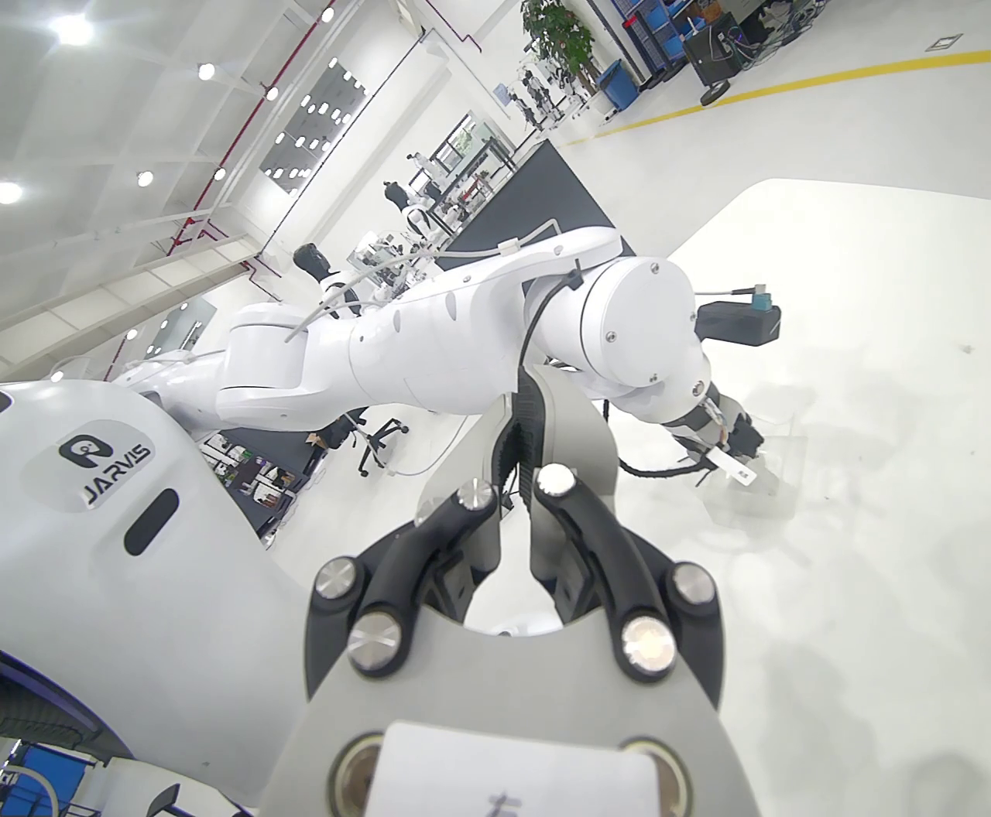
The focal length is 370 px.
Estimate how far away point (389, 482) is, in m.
2.648
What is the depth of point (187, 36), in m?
3.173
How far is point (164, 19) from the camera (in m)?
2.841
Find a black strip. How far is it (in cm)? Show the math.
Pixel: (163, 506)
Edges: (127, 551), (175, 491)
Size in the image = sqrt((175 - 127)**2 + (551 - 491)**2) = 77 px
Actual size ~ 6.2 cm
Depth = focal length * actual size / size in the image = 370 * 6.2 / 77 = 29.8 cm
